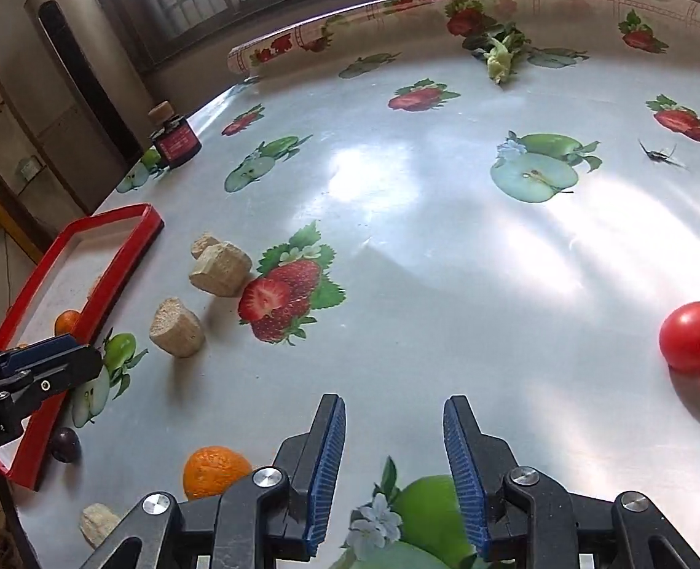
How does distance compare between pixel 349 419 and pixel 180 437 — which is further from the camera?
pixel 180 437

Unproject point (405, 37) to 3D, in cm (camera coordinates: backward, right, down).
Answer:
(-50.6, 7.6, -39.6)

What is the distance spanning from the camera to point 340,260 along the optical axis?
23.6cm

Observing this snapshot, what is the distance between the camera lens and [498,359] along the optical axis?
159mm

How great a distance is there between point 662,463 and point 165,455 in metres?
0.25

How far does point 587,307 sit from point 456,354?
0.07 metres

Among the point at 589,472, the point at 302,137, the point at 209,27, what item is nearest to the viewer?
the point at 589,472

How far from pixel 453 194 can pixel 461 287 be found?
7.9 cm

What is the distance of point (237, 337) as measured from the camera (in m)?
0.22

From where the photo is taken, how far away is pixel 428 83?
0.38 m

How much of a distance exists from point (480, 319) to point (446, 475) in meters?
0.08

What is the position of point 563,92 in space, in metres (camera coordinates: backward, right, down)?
(-0.294, 0.202, -0.194)

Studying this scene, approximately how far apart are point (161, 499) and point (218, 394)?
0.462 feet

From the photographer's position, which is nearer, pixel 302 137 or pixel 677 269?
pixel 677 269

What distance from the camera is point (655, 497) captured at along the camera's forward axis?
0.09m

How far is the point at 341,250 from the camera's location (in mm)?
241

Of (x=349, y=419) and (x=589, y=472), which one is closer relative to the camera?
(x=589, y=472)

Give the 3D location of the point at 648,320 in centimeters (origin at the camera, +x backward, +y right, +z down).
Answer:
(-13.9, 14.1, 1.5)

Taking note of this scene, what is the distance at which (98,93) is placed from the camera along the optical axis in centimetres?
145.3

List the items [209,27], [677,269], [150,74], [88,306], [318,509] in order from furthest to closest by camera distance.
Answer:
[150,74] > [209,27] > [88,306] > [677,269] > [318,509]

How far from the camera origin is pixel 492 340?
166 mm

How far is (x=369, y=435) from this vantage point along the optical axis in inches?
6.20

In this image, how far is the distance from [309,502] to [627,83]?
0.45 metres
